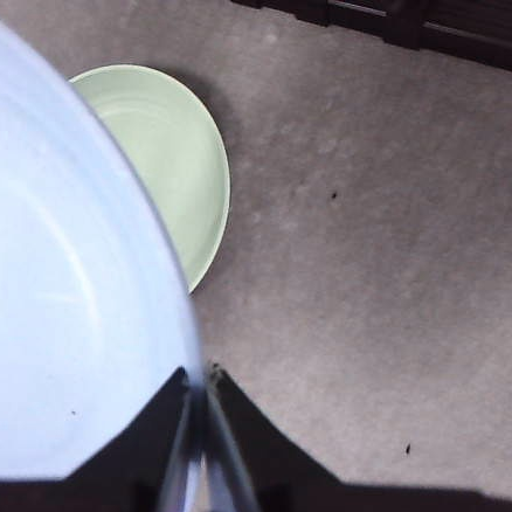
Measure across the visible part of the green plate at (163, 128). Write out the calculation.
Physical span ≈ 14.9 cm
Edge pixels: (121, 65), (220, 237)
Span in the image = √((220 − 121)² + (237 − 65)²) = 198 px
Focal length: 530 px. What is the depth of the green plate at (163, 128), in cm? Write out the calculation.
Depth = focal length × physical span ÷ span in the image = 530 × 14.9 ÷ 198 = 39.9 cm
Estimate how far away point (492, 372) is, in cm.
31.0
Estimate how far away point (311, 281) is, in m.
0.354
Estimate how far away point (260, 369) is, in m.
0.365
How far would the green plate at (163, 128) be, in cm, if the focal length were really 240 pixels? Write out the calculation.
Depth = focal length × physical span ÷ span in the image = 240 × 14.9 ÷ 198 = 18.1 cm
